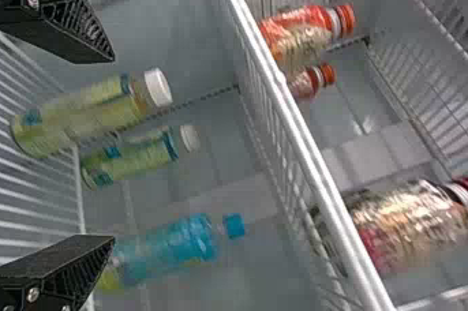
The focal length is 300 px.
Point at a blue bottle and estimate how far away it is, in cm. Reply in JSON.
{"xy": [179, 246], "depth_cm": 36.4}
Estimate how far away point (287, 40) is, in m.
0.33
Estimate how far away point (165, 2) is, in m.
0.41
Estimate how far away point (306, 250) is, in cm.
49.0
